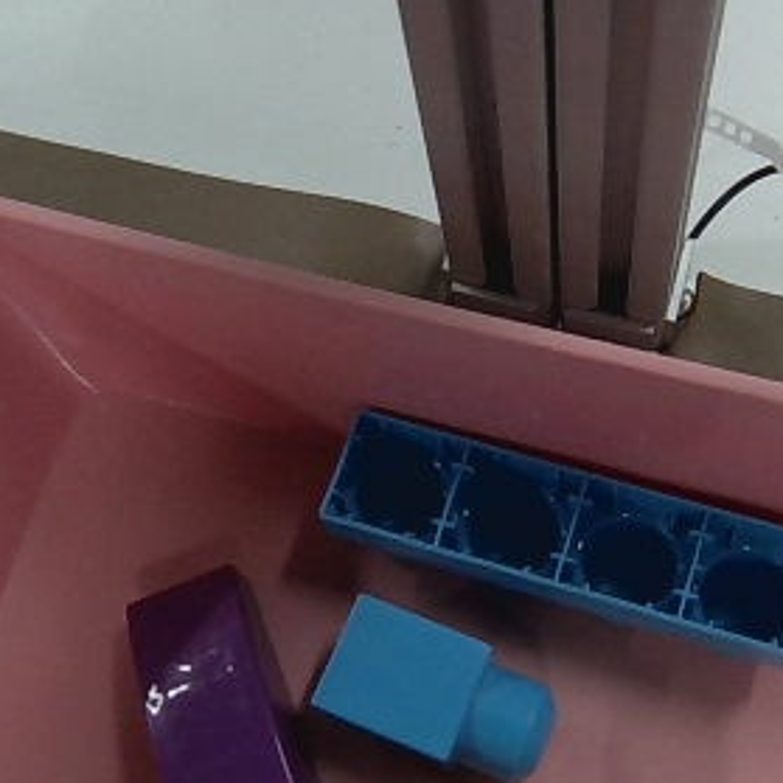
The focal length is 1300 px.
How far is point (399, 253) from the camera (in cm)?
39.8
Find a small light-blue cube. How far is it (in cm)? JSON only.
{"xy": [427, 688], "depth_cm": 32.5}
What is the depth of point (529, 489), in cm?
34.1
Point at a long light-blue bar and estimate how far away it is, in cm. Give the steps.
Position in the image: (576, 576)
Edges: (558, 598), (594, 471)
Span in pixels = √((594 - 558)² + (598 - 471)²) = 132 px
Actual span ≈ 3.4 cm
Distance = focal length × actual span / span in pixels = 1300 × 3.4 / 132 = 33.5 cm
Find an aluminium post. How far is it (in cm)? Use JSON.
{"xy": [554, 43], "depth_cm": 25.2}
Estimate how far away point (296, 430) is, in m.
0.38
